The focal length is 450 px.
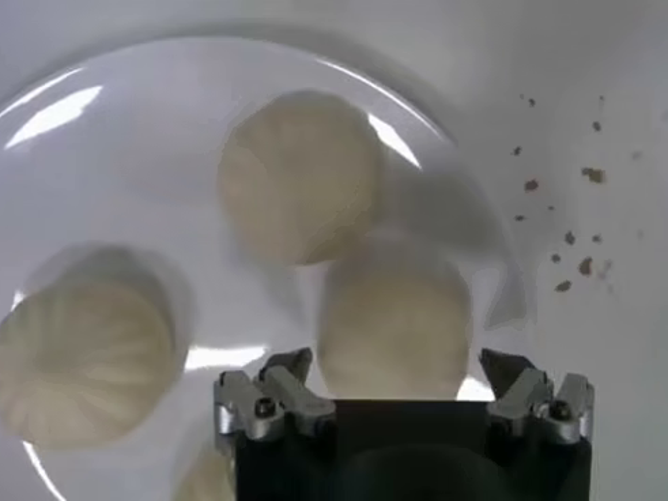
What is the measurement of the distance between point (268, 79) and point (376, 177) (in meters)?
0.075

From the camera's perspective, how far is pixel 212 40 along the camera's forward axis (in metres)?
0.231

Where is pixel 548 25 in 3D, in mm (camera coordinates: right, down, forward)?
(130, -136, 261)

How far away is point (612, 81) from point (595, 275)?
4.77 inches

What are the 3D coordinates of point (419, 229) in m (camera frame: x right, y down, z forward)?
(0.049, -0.012, 0.251)

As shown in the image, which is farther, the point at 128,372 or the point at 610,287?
the point at 610,287

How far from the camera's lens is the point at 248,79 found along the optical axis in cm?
23.8

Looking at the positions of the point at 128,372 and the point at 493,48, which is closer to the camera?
the point at 128,372

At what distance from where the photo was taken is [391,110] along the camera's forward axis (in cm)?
24.0

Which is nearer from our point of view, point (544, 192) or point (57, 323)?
point (57, 323)

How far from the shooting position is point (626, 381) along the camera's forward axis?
0.268m

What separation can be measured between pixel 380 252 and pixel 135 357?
0.132m

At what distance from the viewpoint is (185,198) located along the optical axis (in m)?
0.247

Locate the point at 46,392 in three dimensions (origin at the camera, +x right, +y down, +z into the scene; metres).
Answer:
(-0.121, 0.060, 0.201)

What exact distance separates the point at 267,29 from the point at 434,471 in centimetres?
23.3

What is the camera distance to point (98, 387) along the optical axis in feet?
0.674

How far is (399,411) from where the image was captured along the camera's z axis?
0.518 feet

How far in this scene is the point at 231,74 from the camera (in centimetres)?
23.7

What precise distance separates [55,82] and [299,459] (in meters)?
0.211

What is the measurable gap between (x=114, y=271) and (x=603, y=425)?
0.302 metres

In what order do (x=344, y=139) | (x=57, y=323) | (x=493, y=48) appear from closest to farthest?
(x=57, y=323), (x=344, y=139), (x=493, y=48)

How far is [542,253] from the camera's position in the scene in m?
0.264

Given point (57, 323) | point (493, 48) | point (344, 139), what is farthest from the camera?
point (493, 48)
